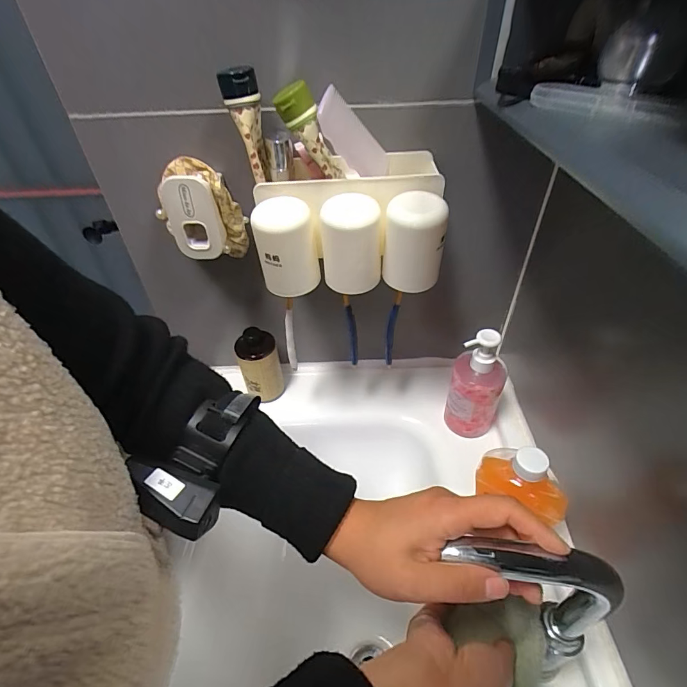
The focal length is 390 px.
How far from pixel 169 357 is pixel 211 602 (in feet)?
1.084

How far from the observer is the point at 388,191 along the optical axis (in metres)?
0.427

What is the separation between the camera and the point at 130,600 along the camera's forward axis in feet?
0.658

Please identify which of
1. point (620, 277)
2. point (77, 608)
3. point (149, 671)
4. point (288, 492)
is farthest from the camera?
point (620, 277)

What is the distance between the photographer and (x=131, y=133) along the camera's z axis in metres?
0.453

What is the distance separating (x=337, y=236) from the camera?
383mm

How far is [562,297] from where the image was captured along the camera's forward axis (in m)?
0.566

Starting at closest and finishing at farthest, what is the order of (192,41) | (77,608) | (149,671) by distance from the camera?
1. (77,608)
2. (149,671)
3. (192,41)

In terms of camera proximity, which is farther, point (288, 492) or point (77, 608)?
point (288, 492)

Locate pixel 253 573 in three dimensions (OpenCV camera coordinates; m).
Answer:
(-0.110, 0.281, 0.471)

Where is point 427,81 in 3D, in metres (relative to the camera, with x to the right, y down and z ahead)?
(0.101, -0.314, 0.463)

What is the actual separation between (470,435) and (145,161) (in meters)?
0.581

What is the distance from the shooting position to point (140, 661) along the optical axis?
202mm

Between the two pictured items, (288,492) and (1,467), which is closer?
(1,467)

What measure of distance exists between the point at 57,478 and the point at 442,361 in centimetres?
58.6

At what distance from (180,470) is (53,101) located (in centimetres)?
67.2

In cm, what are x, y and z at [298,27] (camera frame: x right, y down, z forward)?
(-4.6, -32.1, 39.3)

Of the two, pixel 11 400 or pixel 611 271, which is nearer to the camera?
pixel 11 400

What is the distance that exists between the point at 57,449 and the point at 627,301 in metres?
0.609

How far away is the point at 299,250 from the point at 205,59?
0.241 meters

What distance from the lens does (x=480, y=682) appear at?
0.818 feet

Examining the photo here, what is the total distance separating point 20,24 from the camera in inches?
21.38

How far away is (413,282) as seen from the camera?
423 millimetres
